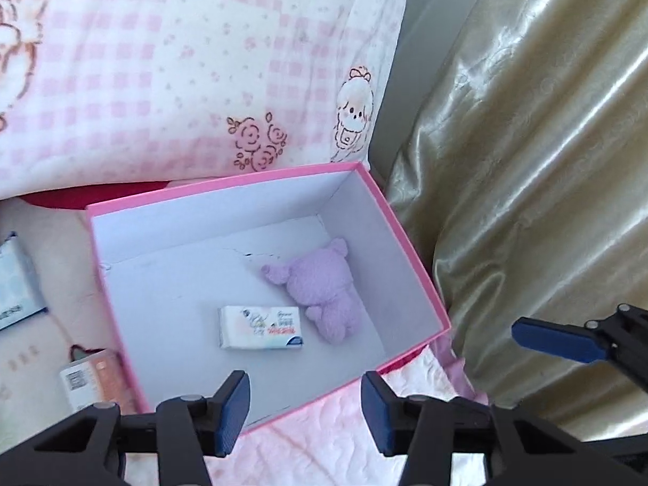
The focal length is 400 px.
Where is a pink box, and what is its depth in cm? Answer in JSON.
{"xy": [410, 256], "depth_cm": 39.6}
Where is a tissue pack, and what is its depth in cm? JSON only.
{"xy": [261, 326], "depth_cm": 39.0}
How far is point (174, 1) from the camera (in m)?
0.294
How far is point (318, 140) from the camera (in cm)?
49.6
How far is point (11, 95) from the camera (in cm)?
22.5
